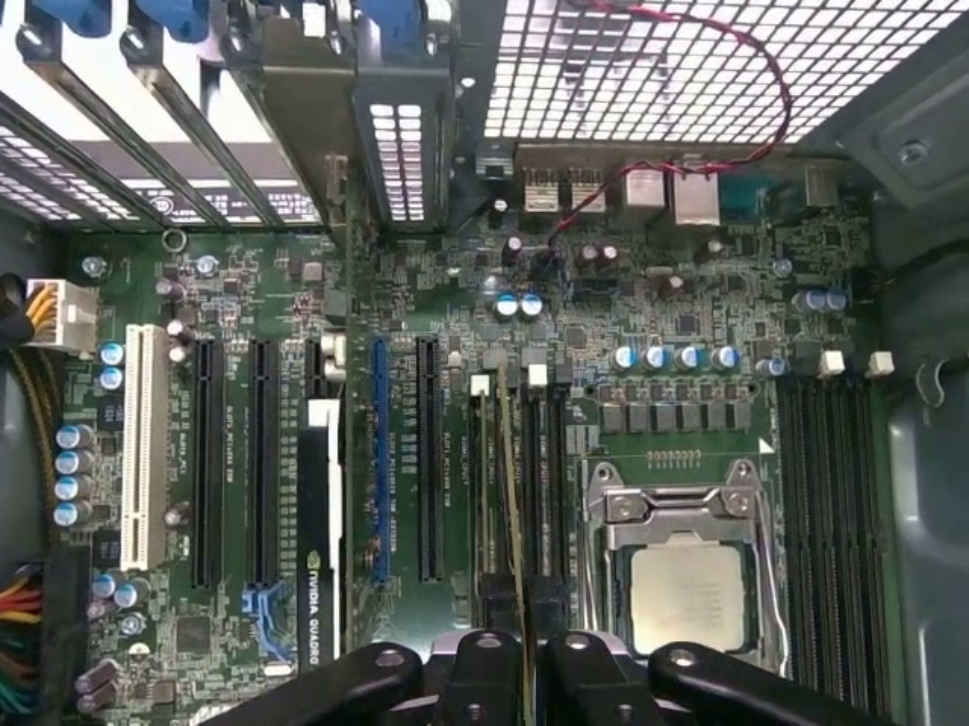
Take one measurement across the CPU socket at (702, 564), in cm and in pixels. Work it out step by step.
Actual size ≈ 7.6 cm
Endpoints: (580, 564), (774, 564)
Apparent size = 774 − 580 = 194 px
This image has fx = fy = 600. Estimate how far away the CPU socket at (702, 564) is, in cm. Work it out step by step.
Distance = focal length × actual size / apparent size = 600 × 7.6 / 194 = 23.5 cm
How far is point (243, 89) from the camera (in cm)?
13.4
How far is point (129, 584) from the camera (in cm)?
21.0
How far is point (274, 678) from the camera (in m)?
0.217
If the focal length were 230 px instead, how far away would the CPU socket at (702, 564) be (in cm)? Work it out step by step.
Distance = focal length × actual size / apparent size = 230 × 7.6 / 194 = 9.0 cm
